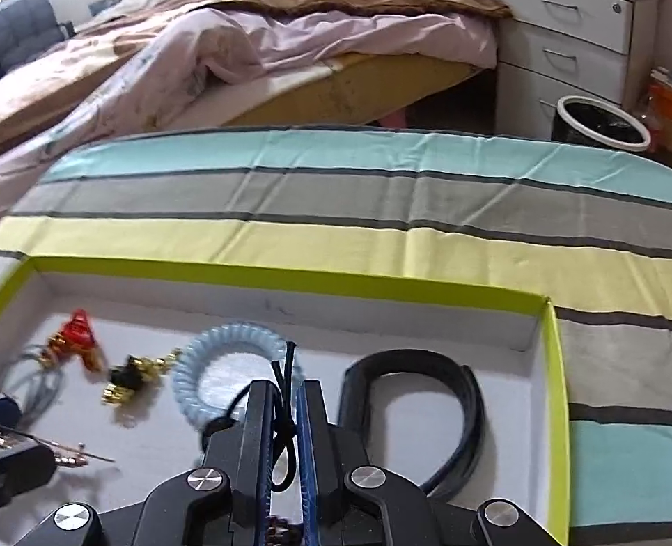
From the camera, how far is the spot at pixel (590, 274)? 19.7 cm.
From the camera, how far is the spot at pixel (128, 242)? 25.9 cm.
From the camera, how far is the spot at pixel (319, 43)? 79.5 cm.
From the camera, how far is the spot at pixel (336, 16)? 83.3 cm.
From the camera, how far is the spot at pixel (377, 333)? 18.1 cm.
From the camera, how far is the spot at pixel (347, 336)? 18.3 cm.
